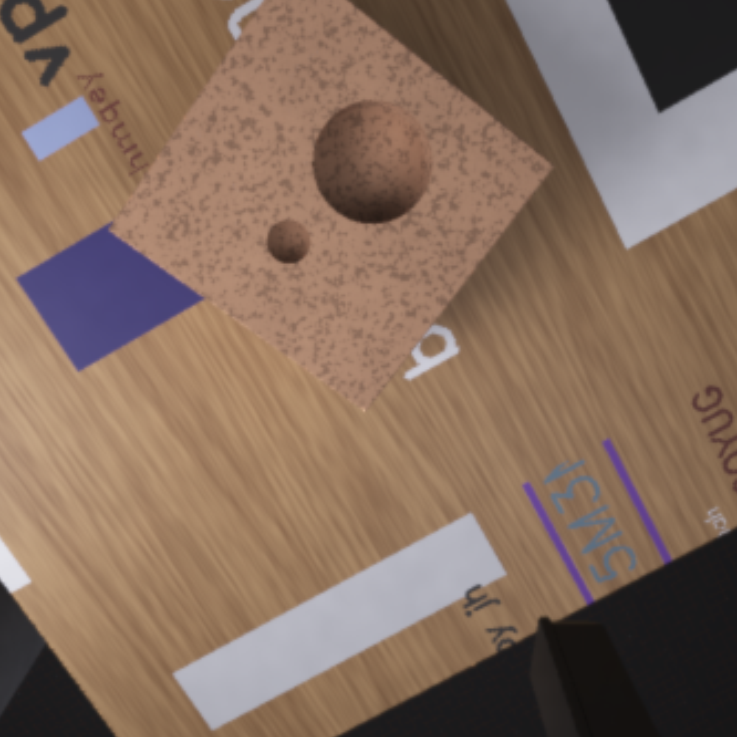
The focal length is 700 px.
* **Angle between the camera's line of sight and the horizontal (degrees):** 76°
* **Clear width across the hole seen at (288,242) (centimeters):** 1 cm
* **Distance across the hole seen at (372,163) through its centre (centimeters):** 3 cm
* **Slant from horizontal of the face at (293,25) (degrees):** 0°
